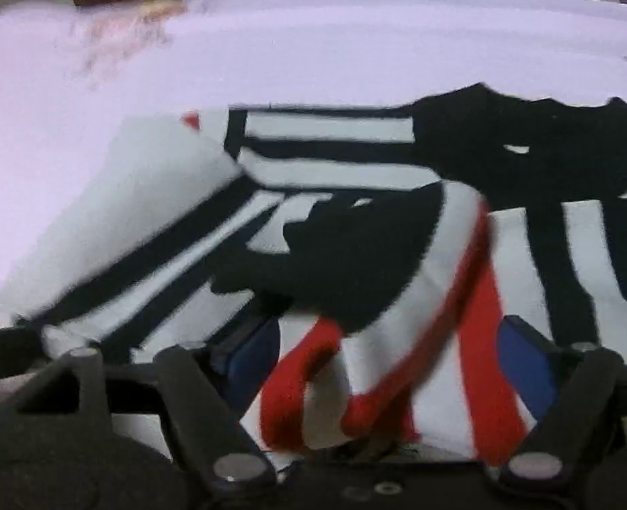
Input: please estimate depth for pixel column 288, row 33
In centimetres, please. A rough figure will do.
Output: 42 cm
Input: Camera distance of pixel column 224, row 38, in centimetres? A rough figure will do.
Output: 44 cm
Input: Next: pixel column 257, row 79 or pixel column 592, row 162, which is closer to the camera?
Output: Pixel column 592, row 162
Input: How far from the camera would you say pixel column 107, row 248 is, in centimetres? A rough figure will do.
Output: 26 cm
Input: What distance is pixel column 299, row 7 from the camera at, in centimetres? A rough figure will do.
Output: 46 cm
